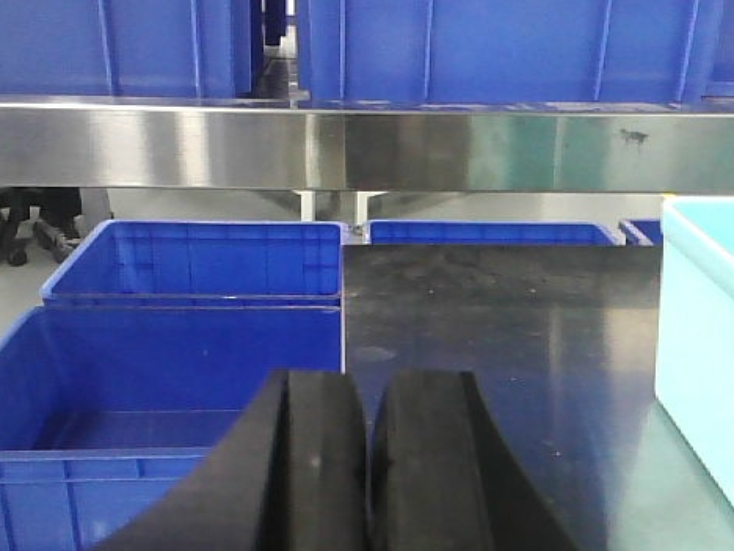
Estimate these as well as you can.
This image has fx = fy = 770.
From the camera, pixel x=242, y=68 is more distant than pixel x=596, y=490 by 24.8 cm.
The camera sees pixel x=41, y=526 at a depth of 76.4 cm.
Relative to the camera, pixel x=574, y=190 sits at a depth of 57.5 cm.
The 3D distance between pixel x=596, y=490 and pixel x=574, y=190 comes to 28.1 cm.
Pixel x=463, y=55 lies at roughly 59.7 cm from the camera.
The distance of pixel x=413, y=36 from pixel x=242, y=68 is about 13.4 cm.
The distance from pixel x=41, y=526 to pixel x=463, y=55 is 59.8 cm.
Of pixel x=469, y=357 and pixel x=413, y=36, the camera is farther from pixel x=413, y=36.
